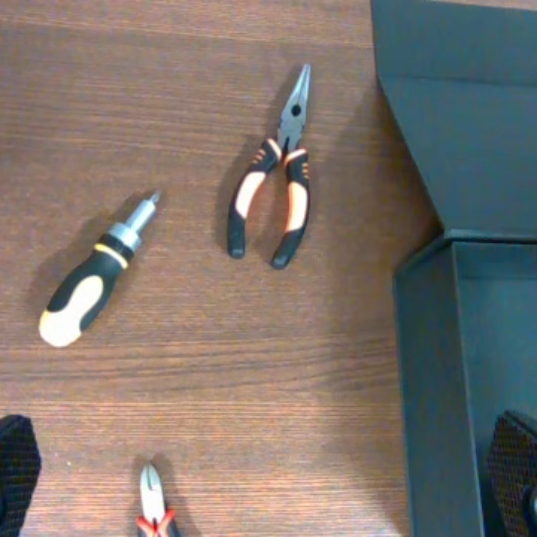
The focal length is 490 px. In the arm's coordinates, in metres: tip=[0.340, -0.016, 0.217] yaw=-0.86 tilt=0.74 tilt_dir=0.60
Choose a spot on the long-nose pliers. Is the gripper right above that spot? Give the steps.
Long-nose pliers: at (284, 146)
Going straight down, the gripper lands at: (227, 416)
Gap right in the picture ≈ 0.034 m
Gap up in the picture ≈ 0.188 m
Picture right, in the arm's axes = (cos(yaw), sin(yaw)) = (cos(-0.86), sin(-0.86)) = (0.652, -0.758)
Picture up, in the arm's axes = (-sin(yaw), cos(yaw)) = (0.758, 0.652)
Move = gap right * picture right + gap up * picture up = 0.034 * (0.652, -0.758) + 0.188 * (0.758, 0.652) = (0.165, 0.097) m
New position = tip + move = (0.340, -0.016) + (0.165, 0.097) = (0.505, 0.081) m
Length of the move = sqrt(0.165^2 + 0.097^2) = 0.191 m
Lined up (within 0.02 m)? 0.191 >= 0.02, so no
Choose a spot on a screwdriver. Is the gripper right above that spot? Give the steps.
Screwdriver: at (81, 296)
Going straight down, the gripper lands at: (227, 416)
Gap right in the picture ≈ -0.091 m
Gap up in the picture ≈ 0.069 m
Picture right, in the arm's axes = (cos(yaw), sin(yaw)) = (cos(-0.86), sin(-0.86)) = (0.652, -0.758)
Picture up, in the arm's axes = (-sin(yaw), cos(yaw)) = (0.758, 0.652)
Move = gap right * picture right + gap up * picture up = -0.091 * (0.652, -0.758) + 0.069 * (0.758, 0.652) = (-0.007, 0.114) m
New position = tip + move = (0.340, -0.016) + (-0.007, 0.114) = (0.333, 0.098) m
Length of the move = sqrt((-0.007)^2 + 0.114^2) = 0.114 m
Lined up (within 0.02 m)? 0.114 >= 0.02, so no
